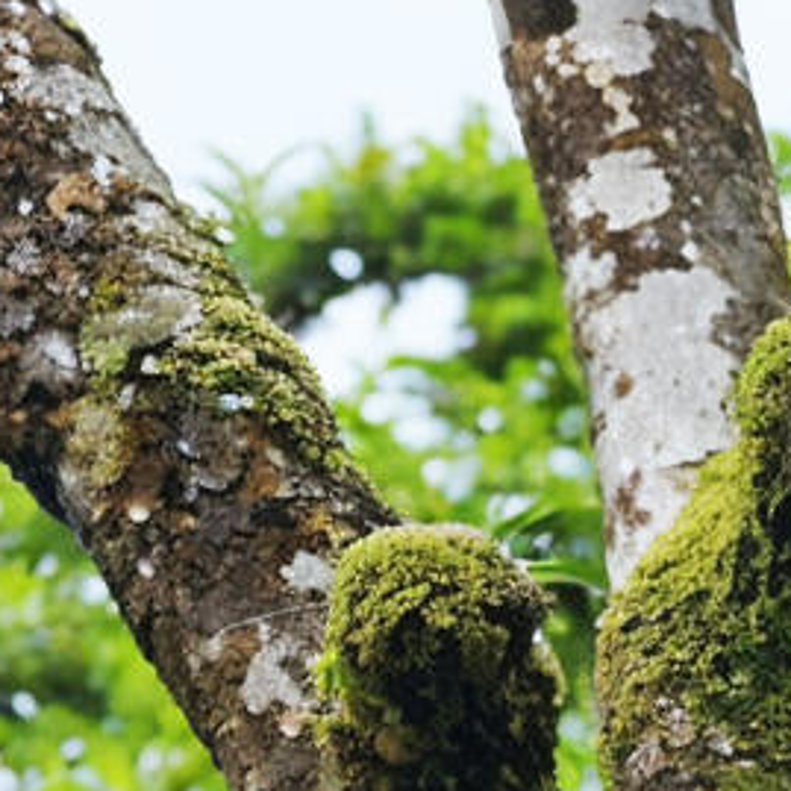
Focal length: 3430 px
Width of the knot on branch at (439, 660) please. Reply in plain English. -> Approximately 0.086 meters.
Range to the knot on branch at (439, 660)? Reply in plain English. -> 1.050 meters, roughly.
